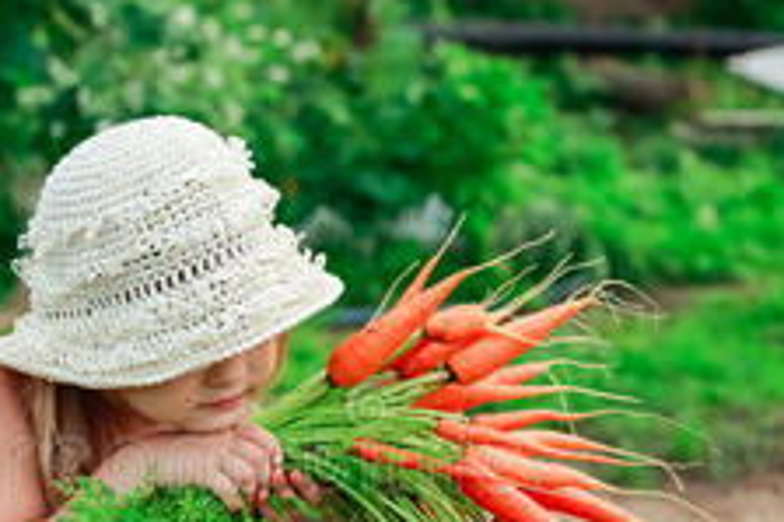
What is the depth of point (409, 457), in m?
1.90
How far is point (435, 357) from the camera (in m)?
2.08
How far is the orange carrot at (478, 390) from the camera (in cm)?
210.9
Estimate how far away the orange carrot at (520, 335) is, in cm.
206.8
